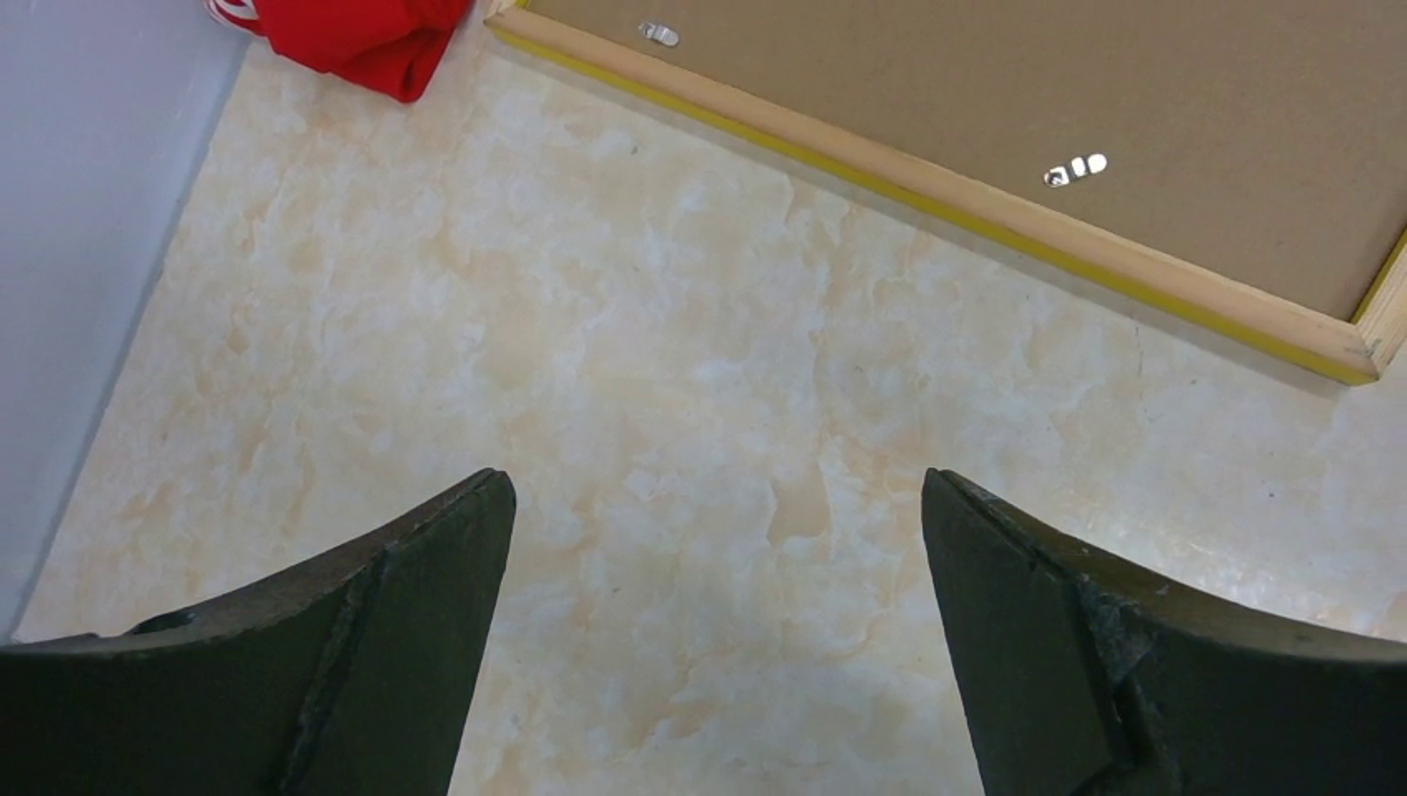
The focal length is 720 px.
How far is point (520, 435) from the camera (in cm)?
38.0
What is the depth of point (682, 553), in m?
0.346
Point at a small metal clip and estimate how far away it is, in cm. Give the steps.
Position in the image: (1082, 166)
Opposite edges: (1044, 181), (1106, 157)
Size in the image = sqrt((1106 - 1044)**2 + (181 - 157)**2) = 66 px
Physical size ~ 2.6 cm
Depth = focal length * physical size / size in the image = 720 * 2.6 / 66 = 28.4 cm
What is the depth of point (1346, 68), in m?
0.270
